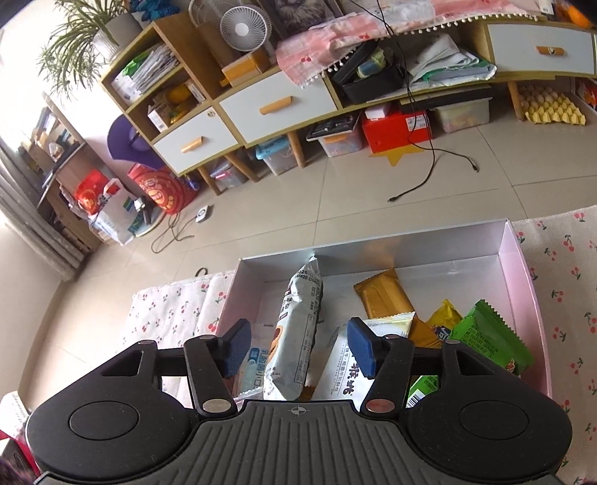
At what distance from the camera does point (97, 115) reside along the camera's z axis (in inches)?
44.59

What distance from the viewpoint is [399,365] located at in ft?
0.240

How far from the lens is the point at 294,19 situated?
0.731m

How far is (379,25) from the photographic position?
0.553m

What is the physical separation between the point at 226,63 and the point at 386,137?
0.616m

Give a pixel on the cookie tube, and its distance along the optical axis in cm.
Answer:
(299, 328), 19.5 cm

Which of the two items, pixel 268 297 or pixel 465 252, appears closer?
pixel 465 252

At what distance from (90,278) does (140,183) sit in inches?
38.64

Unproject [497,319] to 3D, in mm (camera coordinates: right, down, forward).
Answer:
(115, 37, 130)

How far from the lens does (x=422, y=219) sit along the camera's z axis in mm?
652

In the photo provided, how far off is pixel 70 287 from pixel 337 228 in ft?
7.621

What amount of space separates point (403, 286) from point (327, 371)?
104mm

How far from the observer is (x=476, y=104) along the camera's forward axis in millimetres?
680

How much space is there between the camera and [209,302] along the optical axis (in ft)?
1.068

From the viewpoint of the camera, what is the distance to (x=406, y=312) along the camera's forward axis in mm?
184

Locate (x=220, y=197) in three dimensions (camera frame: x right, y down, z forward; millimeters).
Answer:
(-361, -273, 1212)

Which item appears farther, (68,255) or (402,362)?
(68,255)

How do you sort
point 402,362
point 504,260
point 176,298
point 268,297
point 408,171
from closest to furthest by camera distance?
point 402,362, point 504,260, point 268,297, point 176,298, point 408,171
